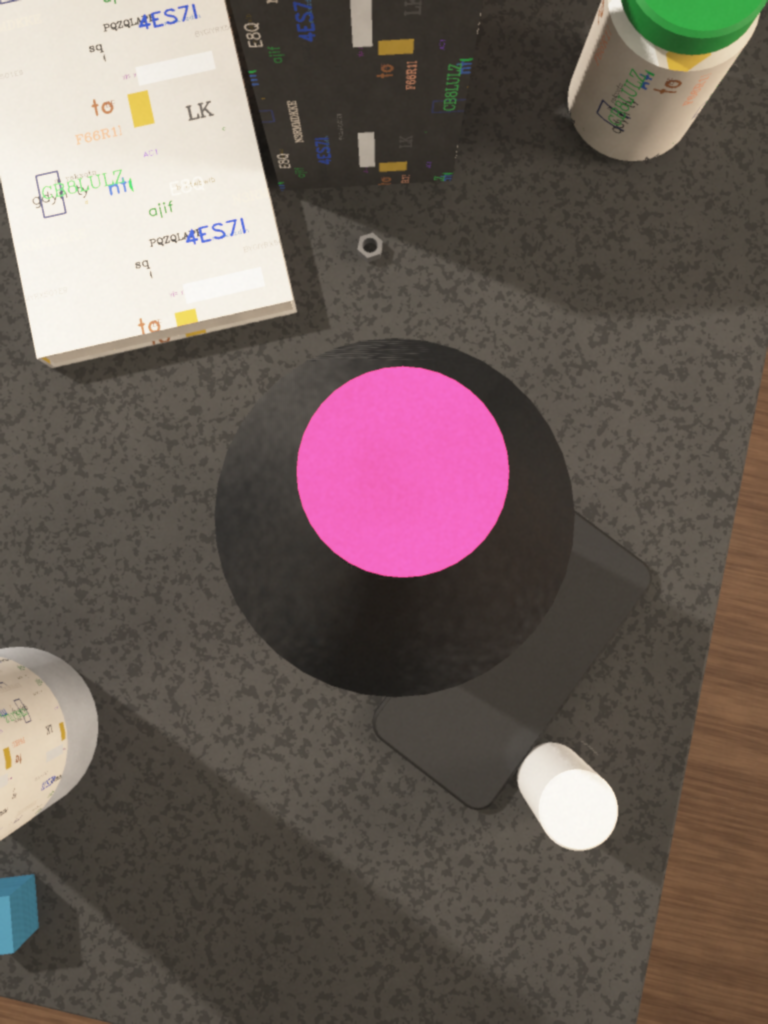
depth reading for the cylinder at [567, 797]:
35.0 centimeters
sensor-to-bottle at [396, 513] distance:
10.7 centimeters
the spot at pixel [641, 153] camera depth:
42.2 centimeters
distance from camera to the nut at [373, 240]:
42.8 centimeters
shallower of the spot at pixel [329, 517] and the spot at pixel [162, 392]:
the spot at pixel [329, 517]
